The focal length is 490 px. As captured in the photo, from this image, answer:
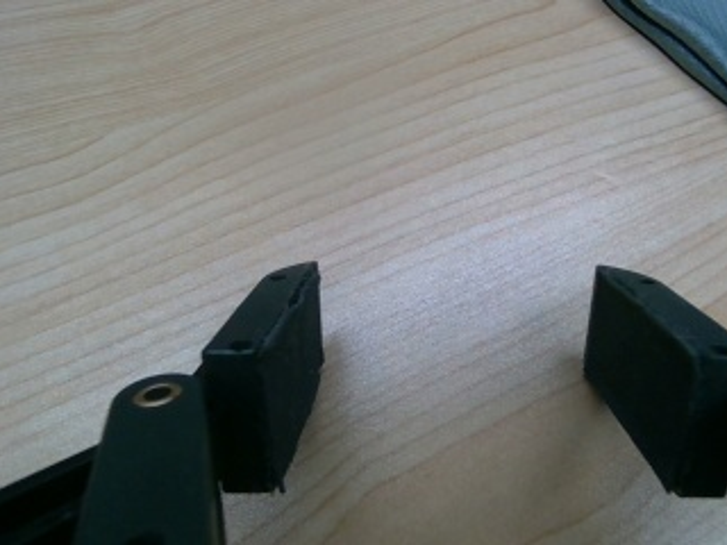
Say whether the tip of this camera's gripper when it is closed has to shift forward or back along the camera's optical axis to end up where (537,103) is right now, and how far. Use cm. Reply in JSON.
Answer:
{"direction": "forward", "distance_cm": 3.3}

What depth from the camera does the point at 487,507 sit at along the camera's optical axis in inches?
3.58

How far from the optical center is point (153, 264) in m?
0.12

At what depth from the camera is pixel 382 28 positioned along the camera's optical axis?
0.17 m

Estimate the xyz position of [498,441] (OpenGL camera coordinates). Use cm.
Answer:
(2.7, -3.4, -9.7)

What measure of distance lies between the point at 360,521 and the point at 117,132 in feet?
0.41

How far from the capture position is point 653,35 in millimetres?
157

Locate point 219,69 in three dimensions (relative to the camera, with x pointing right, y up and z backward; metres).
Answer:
(-0.046, 0.065, -0.162)

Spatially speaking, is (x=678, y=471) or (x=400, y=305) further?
(x=400, y=305)

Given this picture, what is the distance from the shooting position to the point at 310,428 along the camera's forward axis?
0.10 m

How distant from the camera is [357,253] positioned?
0.12 m

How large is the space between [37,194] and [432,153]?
107mm

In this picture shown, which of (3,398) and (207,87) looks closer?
(3,398)

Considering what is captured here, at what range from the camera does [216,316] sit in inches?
4.57

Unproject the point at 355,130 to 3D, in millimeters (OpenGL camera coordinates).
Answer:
(-2, 41, -144)

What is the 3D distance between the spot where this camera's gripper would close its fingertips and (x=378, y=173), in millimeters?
44

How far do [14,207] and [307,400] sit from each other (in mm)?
103

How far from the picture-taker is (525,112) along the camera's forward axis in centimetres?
14.4

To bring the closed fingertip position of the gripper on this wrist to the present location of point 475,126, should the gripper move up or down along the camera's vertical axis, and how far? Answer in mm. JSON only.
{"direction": "up", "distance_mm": 51}

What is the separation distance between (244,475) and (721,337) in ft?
0.22

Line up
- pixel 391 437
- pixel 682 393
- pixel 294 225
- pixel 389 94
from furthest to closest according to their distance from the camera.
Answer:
pixel 389 94 → pixel 294 225 → pixel 391 437 → pixel 682 393

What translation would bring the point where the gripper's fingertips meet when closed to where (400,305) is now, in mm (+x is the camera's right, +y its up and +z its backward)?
(-11, 0, -2)

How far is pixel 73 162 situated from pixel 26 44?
63 mm

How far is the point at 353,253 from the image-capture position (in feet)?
0.40

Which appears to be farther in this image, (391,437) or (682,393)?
(391,437)

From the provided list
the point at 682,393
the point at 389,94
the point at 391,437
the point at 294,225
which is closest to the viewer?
the point at 682,393

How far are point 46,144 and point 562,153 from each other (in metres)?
0.15
